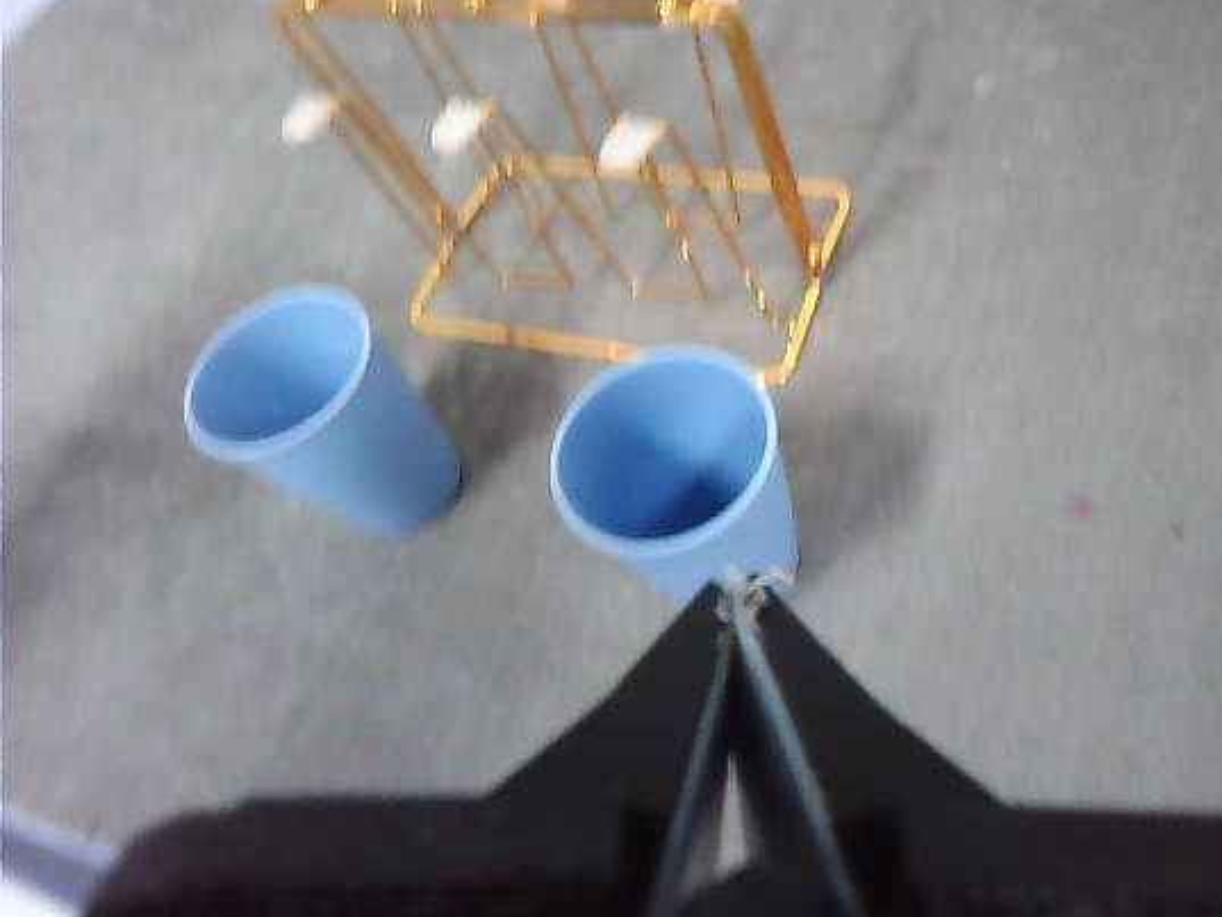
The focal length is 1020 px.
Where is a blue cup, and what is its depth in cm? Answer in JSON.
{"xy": [269, 408], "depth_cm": 47.1}
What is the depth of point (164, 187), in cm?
69.5
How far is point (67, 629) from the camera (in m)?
0.513
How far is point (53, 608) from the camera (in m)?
0.523
